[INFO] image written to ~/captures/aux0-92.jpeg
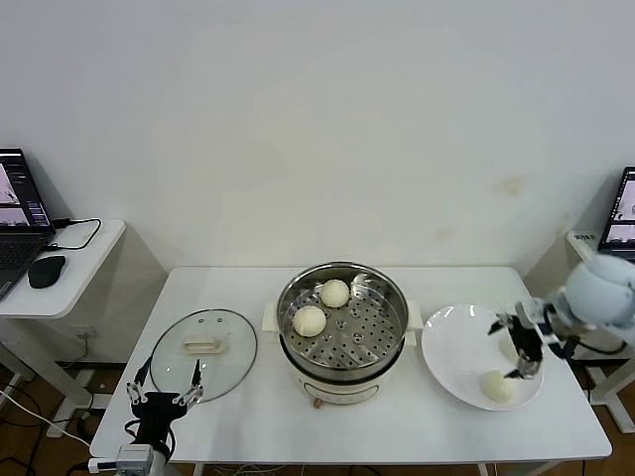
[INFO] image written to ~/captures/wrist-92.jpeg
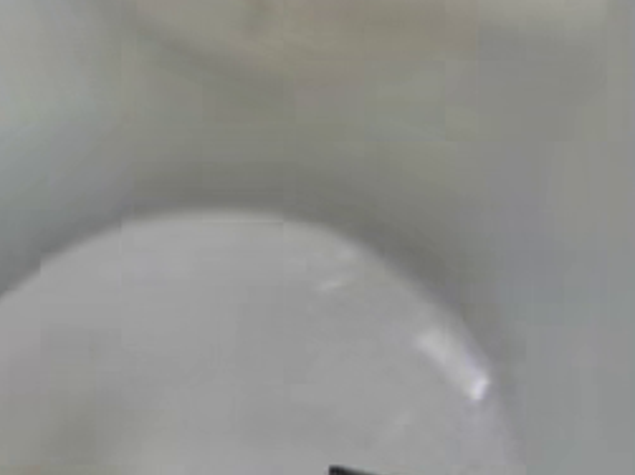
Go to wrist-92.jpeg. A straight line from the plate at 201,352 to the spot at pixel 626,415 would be 251 millimeters long.
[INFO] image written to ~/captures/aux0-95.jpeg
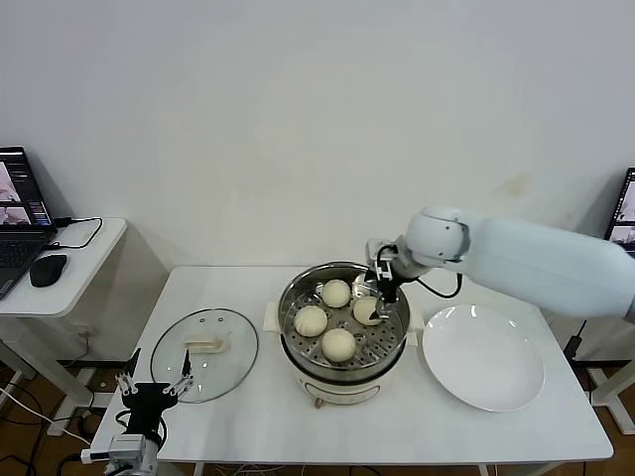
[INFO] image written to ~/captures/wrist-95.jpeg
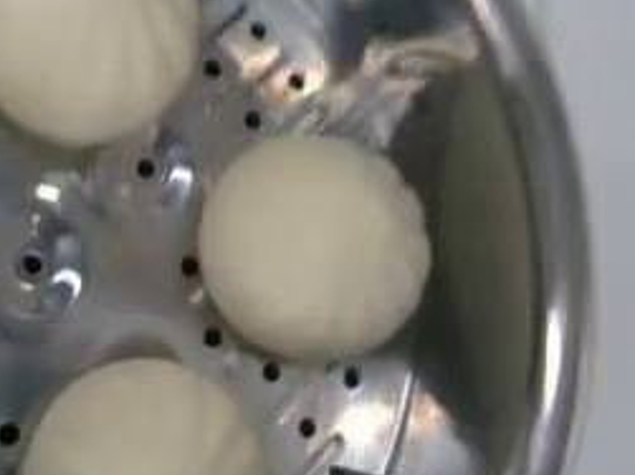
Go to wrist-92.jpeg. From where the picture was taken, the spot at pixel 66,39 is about 393 millimeters away.
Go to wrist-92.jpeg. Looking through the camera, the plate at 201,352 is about 391 millimeters away.
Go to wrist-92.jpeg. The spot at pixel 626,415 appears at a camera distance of 501 millimeters.
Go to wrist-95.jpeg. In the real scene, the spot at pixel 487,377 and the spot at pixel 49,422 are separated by 132 millimeters, point to point.
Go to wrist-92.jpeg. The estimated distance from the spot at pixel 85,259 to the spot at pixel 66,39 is 113 millimeters.
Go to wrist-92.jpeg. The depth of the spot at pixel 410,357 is 428 millimeters.
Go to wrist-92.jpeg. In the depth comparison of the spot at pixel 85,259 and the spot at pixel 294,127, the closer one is the spot at pixel 85,259.
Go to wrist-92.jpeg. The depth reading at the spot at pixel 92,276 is 359 millimeters.
